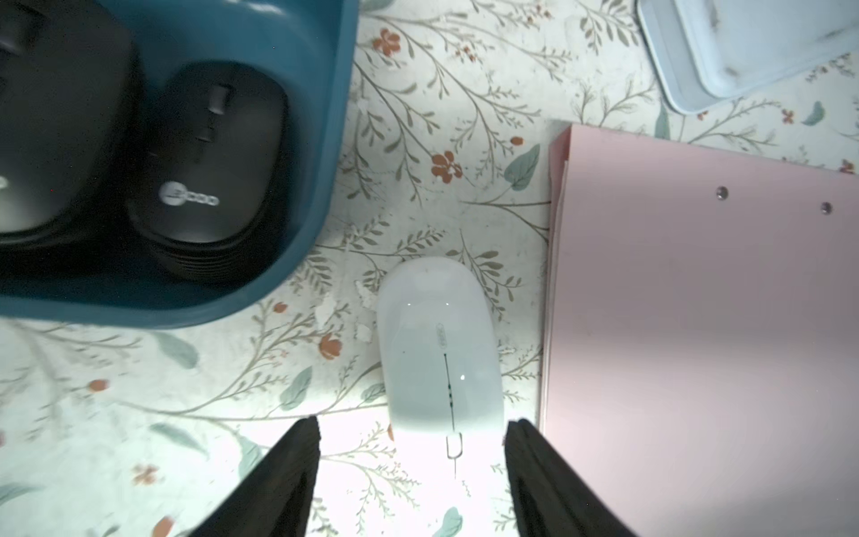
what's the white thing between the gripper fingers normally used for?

moving the cursor and clicking on a computer

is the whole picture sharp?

no, the left side is blurry

Find: distance between gripper tips and the pink folder at pixel (x=697, y=326). Use mm.

203

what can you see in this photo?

there's a white computer mouse, a blue bin with black mice in it, a pink folder, a pale plastic item in the top corner and two dark gripper fingers, all over a floral-patterned surface.

